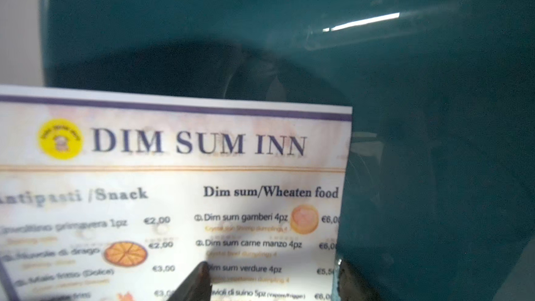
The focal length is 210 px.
distance left right from fingers to the menu (cm)? Tell me briefly. -> Probably 5.9 centimetres left.
In the picture from the camera on the wrist, what's the up/down difference between the menu and the gripper's direction line (cm)? Tell me briefly. -> I'd say 4.1 centimetres up.
